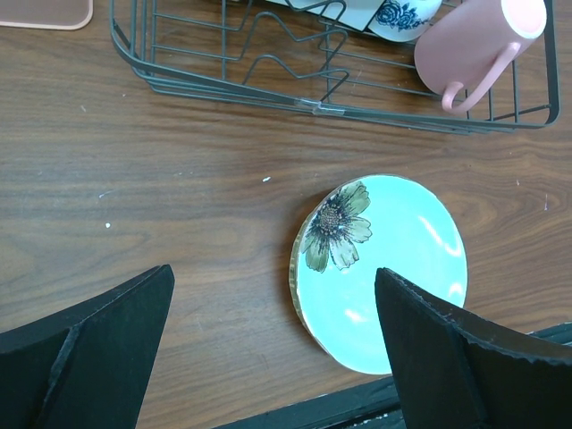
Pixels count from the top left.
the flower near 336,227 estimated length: 9.7 centimetres.
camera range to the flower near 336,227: 34.8 centimetres.
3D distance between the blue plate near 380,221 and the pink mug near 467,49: 18.9 centimetres.
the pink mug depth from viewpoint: 33.9 centimetres.
